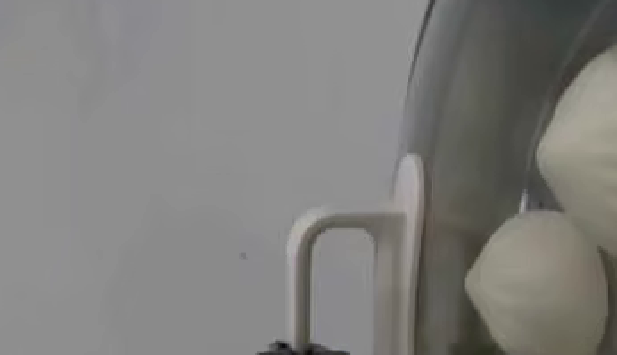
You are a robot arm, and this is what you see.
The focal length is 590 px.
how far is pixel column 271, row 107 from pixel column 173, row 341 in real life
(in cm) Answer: 24.9
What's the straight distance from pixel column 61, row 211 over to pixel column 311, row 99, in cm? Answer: 26.4
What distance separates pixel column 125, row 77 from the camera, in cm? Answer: 53.7
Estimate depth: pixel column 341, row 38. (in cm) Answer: 53.6
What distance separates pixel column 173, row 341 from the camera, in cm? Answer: 56.7
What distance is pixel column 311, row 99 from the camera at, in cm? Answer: 54.3
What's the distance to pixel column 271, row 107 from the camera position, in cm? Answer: 54.2
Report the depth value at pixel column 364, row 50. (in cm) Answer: 53.7
